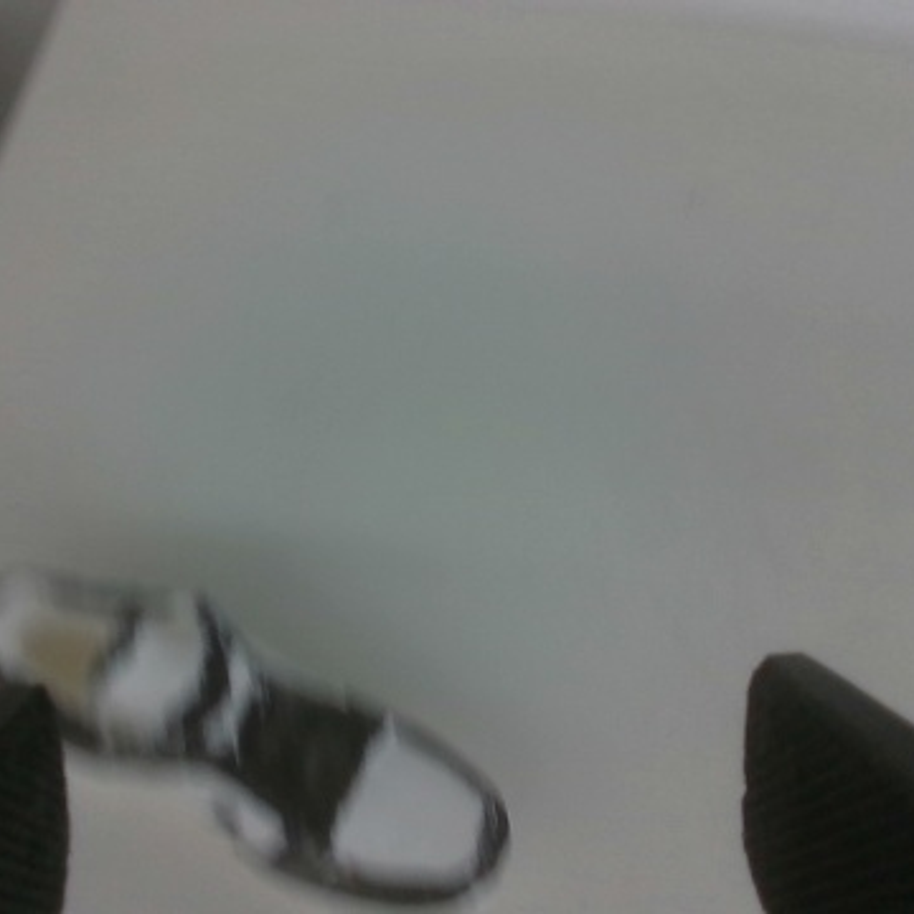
Along the tool axis, the shoe at (234, 732) sits beyond the tool tip by 14.9 cm.
Taken left-right from the claw, the shoe at (234, 732) is located 4.2 cm left.
